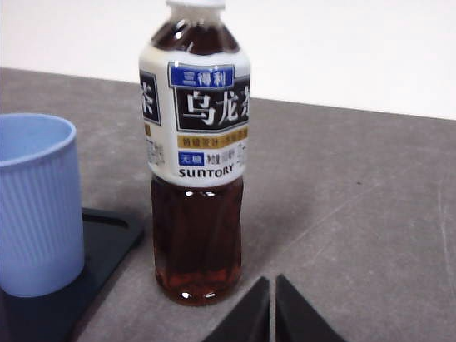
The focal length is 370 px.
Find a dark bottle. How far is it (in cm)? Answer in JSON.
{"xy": [198, 157], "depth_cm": 20.2}
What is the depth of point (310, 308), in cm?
9.9
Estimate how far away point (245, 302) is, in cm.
10.2
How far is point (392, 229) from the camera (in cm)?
37.3
